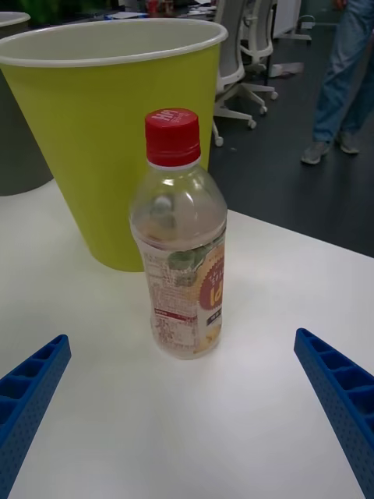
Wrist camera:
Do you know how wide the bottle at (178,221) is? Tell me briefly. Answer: 0.06 m wide.
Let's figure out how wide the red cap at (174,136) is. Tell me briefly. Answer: 0.03 m
